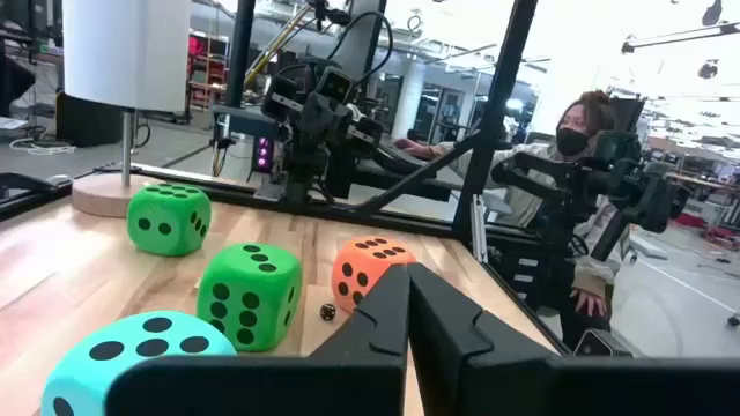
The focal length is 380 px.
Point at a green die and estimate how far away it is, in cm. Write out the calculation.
Pixel: (252, 277)
Opposite edges: (203, 280), (295, 311)
Span in pixels = sqrt((295 - 203)**2 + (311 - 280)**2) = 97 px
Real span ~ 9.4 cm
Distance from the camera = focal length * real span / span in pixels = 380 * 9.4 / 97 = 36.8 cm
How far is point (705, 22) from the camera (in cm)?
367.8
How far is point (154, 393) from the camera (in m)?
0.035
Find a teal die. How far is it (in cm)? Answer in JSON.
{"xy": [155, 334], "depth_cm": 23.7}
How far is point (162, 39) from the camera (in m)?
0.560
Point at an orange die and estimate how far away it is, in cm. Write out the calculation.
Pixel: (368, 254)
Opposite edges: (333, 290), (394, 242)
Span in pixels = sqrt((394 - 333)**2 + (290 - 242)**2) = 78 px
Real span ~ 9.7 cm
Distance from the camera = focal length * real span / span in pixels = 380 * 9.7 / 78 = 47.3 cm
